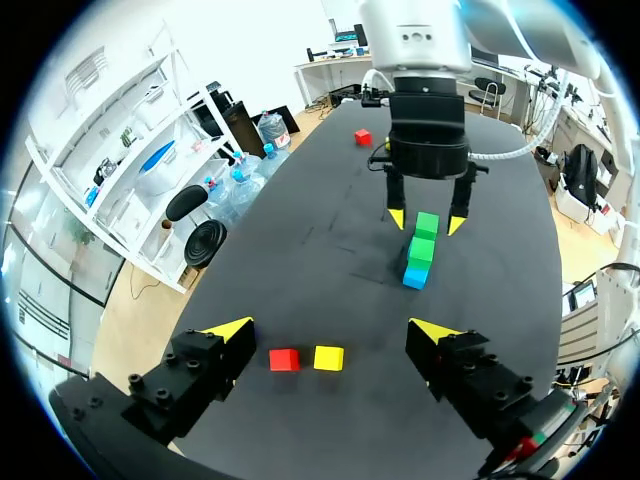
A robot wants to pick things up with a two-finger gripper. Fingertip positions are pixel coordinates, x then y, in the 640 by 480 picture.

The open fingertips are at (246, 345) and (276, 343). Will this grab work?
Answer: No

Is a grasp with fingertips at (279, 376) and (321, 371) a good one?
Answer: No

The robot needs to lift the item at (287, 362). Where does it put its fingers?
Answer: [[267, 358], [307, 356]]

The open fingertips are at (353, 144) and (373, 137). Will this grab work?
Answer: Yes

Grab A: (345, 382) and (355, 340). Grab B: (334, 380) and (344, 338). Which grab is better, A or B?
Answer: B

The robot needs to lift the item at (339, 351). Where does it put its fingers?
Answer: [[311, 356], [351, 359]]

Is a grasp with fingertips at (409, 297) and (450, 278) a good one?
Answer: No

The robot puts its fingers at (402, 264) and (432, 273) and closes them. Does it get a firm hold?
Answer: Yes

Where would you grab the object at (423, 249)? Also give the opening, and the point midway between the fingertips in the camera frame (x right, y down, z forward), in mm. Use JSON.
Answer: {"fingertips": [[400, 261], [435, 269]], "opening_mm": 51, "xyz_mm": [120, 28, 267]}

